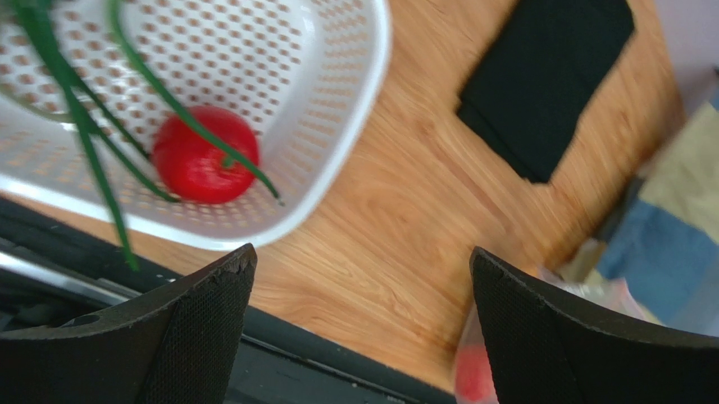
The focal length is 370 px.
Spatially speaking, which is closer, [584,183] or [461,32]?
[461,32]

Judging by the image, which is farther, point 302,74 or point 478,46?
point 478,46

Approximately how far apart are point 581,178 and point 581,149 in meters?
0.053

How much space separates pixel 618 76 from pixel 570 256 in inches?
12.35

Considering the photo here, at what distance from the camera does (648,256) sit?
57.4 centimetres

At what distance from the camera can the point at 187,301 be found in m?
0.090

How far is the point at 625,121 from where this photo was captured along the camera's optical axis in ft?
2.063

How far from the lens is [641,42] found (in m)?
0.589

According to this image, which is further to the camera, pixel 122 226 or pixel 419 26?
pixel 419 26

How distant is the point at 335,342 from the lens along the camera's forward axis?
0.451 meters

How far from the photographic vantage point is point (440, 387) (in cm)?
57.9

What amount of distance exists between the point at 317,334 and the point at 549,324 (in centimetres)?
38.5

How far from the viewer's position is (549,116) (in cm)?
50.7

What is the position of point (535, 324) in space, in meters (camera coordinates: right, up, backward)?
(0.043, -0.030, -0.091)

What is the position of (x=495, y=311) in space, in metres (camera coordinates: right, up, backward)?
(0.043, -0.035, -0.119)

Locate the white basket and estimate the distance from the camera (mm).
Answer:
[359, 109], 285 mm

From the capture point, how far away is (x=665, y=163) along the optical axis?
24.19 inches

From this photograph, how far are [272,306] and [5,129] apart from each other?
262mm
